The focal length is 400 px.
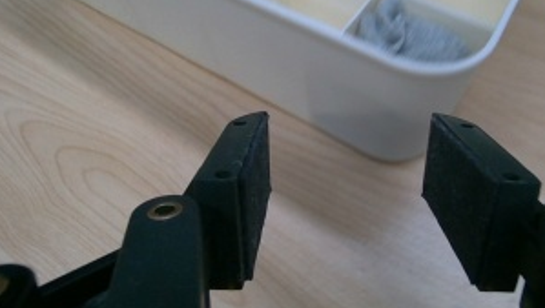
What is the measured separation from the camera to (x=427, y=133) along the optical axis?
0.159m

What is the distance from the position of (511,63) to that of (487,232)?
185 millimetres

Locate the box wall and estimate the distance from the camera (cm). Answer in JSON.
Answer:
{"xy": [232, 32], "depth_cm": 17.1}

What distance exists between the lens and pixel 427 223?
173mm

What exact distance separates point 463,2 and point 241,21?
15.2 cm

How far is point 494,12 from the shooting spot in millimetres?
218

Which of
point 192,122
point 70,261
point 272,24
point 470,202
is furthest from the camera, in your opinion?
point 192,122

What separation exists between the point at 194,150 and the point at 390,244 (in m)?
0.106

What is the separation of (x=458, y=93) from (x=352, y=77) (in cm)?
3.9

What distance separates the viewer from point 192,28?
19.2 centimetres

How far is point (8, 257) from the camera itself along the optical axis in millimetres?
190

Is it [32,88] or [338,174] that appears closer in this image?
[338,174]

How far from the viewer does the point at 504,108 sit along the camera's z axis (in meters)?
0.199

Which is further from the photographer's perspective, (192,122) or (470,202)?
(192,122)

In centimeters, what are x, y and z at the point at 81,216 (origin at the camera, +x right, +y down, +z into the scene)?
(-8.8, 2.8, 19.6)

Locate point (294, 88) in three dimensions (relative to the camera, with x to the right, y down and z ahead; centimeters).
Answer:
(1.0, -3.0, 17.8)

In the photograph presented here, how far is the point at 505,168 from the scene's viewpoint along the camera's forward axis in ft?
0.234

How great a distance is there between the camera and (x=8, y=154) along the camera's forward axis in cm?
21.7
